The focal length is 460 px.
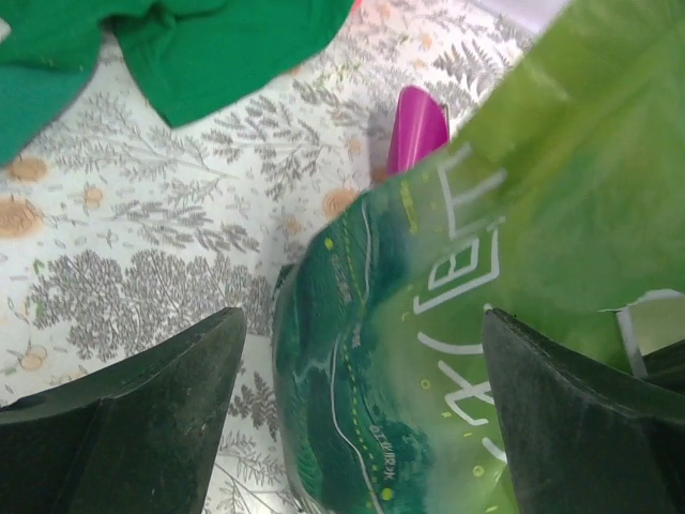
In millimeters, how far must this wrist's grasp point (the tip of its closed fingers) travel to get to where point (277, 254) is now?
225

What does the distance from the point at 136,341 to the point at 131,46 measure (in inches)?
9.67

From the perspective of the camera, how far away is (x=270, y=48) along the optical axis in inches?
17.07

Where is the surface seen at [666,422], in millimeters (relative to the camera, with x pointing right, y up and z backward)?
(44, -22, -59)

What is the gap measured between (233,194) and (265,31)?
0.17m

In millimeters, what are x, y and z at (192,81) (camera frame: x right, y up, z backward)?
(-126, 147, -396)

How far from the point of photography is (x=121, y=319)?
313mm

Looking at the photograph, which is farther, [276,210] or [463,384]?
[276,210]

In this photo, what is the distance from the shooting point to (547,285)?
14.8 centimetres

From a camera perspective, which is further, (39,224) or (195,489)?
(39,224)

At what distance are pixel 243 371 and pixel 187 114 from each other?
214mm

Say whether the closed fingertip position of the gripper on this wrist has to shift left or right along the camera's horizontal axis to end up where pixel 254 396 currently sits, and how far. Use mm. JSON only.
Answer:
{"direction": "left", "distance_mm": 67}

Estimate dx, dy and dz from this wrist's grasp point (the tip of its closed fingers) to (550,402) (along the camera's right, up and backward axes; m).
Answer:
(0.036, -0.010, 0.057)

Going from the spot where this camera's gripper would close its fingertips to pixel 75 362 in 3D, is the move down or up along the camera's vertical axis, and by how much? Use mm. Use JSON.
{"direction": "down", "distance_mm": 46}

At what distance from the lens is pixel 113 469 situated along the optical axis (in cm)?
7.7

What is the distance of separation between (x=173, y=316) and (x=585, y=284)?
0.27m

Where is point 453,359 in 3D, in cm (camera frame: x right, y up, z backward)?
(4.2, -3.8, -17.0)

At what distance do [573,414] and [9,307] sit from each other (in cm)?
32.9

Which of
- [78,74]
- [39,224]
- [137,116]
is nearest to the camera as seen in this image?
[39,224]

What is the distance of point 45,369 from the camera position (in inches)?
11.36

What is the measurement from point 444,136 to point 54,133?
12.26 inches

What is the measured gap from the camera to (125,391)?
0.08m

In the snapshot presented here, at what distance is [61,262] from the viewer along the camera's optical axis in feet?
1.03

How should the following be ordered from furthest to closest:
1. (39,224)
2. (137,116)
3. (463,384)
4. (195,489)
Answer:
(137,116)
(39,224)
(463,384)
(195,489)

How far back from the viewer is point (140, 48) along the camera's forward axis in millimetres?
389

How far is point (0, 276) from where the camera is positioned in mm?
301

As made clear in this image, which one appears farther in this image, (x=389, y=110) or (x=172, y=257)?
(x=389, y=110)
